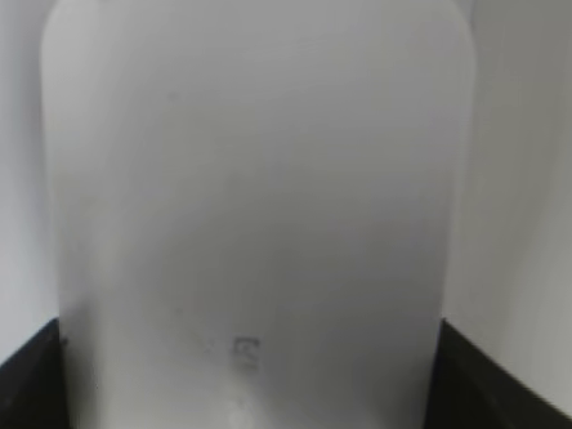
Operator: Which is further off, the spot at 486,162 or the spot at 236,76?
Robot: The spot at 486,162
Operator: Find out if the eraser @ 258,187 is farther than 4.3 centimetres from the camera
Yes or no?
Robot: Yes
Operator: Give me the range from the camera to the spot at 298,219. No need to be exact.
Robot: ~9 centimetres
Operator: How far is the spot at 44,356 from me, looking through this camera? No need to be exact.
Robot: ~10 centimetres
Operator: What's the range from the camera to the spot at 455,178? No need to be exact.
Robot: ~9 centimetres
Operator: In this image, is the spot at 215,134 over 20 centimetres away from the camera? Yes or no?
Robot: No
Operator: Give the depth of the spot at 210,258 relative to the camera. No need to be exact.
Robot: ~9 centimetres
